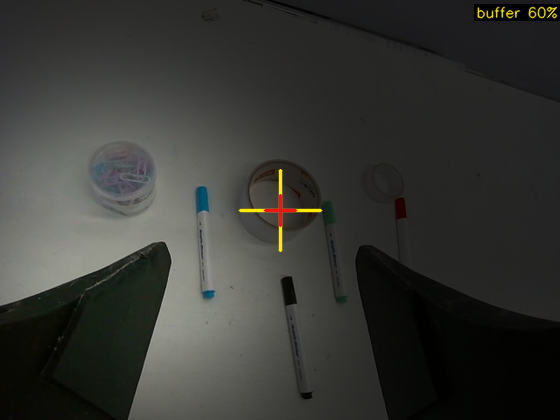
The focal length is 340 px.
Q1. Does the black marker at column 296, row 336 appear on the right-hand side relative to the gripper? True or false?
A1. True.

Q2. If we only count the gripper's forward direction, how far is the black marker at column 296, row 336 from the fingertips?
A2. 4.5 centimeters.

